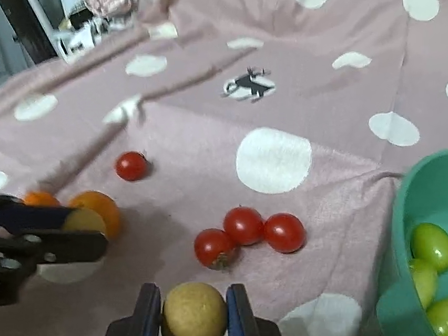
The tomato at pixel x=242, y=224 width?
2.9 centimetres

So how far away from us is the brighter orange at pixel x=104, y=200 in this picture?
24.5 centimetres

